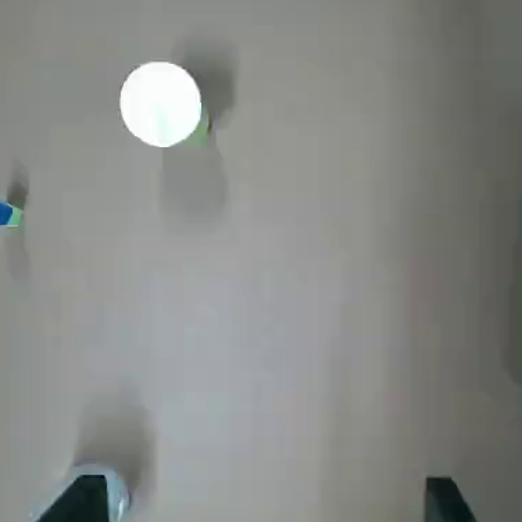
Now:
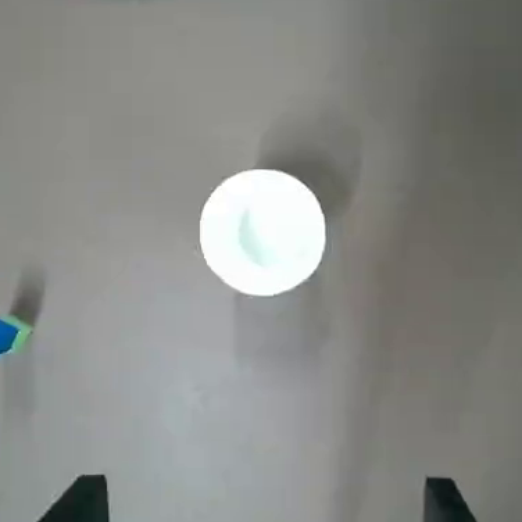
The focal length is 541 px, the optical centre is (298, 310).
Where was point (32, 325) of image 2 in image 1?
[22, 209]
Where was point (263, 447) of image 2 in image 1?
[195, 278]
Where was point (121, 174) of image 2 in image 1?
[73, 90]
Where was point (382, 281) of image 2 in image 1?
[263, 146]
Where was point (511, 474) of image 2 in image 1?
[373, 277]
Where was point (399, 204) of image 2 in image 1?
[267, 89]
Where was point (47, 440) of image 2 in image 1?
[43, 292]
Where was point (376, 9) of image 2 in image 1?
out of view
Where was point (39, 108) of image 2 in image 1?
[10, 49]
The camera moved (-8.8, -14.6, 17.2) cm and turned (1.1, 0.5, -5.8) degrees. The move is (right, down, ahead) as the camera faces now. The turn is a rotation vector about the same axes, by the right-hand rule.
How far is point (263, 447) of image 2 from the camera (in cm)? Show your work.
In image 1: (195, 278)
Lens distortion: small
Without the rotation = (195, 278) rotated by (-1.1, -0.5, 5.8) degrees = (193, 278)
Disparity in y = 278 - 447 = -169 px
Pixels from centre = 278 - 310 = -32 px
Depth = (focal length · move down - pixels from centre · move ahead) / disparity = (541 · (-14.6) - (-32) · 17.2) / (-169) = (-7898.6 - (-550.4)) / (-169) = -7348.2 / (-169) = 43.5 cm
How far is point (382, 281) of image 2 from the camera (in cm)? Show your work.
In image 1: (263, 146)
Lens distortion: small
Without the rotation = (263, 146) rotated by (-1.1, -0.5, 5.8) degrees = (275, 154)
Disparity in y = 154 - 281 = -127 px
Pixels from centre = 154 - 310 = -156 px
Depth = (focal length · move down - pixels from centre · move ahead) / disparity = (541 · (-14.6) - (-156) · 17.2) / (-127) = (-7898.6 - (-2683.2)) / (-127) = -5215.4 / (-127) = 41.1 cm
